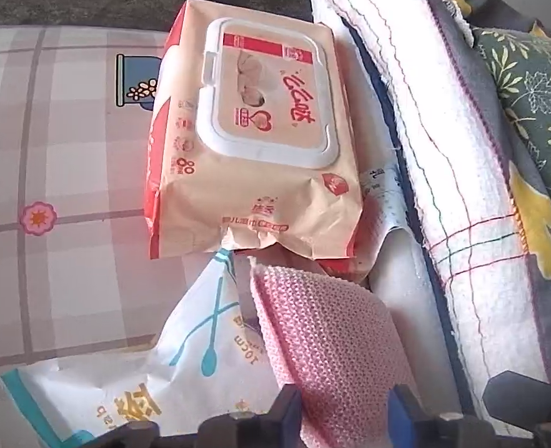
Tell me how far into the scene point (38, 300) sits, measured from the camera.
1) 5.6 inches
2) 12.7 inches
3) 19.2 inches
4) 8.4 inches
4)
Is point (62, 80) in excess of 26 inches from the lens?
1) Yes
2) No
2)
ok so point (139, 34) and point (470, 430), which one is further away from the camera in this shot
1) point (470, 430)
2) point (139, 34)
2)
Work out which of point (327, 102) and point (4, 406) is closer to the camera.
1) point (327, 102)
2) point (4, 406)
2)
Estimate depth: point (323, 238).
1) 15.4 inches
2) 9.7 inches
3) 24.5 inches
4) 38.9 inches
2)
